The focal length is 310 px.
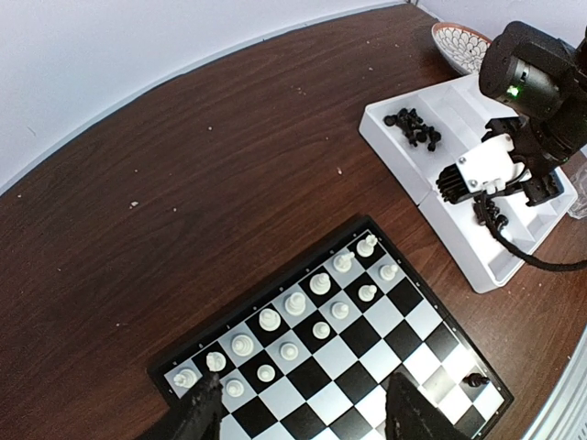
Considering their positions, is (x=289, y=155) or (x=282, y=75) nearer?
(x=289, y=155)

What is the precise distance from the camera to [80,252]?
301 mm

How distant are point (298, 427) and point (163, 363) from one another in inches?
5.49

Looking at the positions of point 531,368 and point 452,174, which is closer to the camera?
point 452,174

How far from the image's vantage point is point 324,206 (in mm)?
349

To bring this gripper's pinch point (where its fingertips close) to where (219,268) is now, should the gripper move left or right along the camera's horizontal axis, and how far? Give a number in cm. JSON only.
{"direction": "left", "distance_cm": 8.6}

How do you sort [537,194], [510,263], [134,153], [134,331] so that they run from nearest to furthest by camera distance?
[537,194] < [134,331] < [510,263] < [134,153]

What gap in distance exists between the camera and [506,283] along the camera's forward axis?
33.1 cm

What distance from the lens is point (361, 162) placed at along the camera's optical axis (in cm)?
37.8

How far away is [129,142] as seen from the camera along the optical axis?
364mm

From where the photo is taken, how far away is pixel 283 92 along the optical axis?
16.39 inches

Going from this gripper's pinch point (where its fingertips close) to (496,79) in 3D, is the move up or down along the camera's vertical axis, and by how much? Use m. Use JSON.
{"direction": "up", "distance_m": 0.169}

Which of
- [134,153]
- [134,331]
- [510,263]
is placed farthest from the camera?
[134,153]

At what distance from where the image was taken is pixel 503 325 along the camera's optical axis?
0.309 meters

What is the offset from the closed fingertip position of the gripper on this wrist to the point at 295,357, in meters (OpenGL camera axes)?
(-0.006, -0.064, -0.173)

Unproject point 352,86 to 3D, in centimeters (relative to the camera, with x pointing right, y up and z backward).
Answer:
(7.8, 21.7, -43.4)

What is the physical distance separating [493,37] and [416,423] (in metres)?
0.801

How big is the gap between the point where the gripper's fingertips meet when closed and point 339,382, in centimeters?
19.4

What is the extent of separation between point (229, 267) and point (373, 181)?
0.198 meters

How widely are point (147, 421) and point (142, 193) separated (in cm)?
25.6

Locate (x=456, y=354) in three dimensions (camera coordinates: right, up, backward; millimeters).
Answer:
(162, -131, -279)

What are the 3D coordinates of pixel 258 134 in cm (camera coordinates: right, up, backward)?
(-5.6, 12.2, -38.2)

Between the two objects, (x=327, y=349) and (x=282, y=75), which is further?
(x=282, y=75)

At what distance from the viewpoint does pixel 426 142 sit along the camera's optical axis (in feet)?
1.303

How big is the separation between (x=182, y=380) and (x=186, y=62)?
1.530 feet

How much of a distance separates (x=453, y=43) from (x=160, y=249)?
657 millimetres

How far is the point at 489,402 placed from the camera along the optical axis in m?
0.258
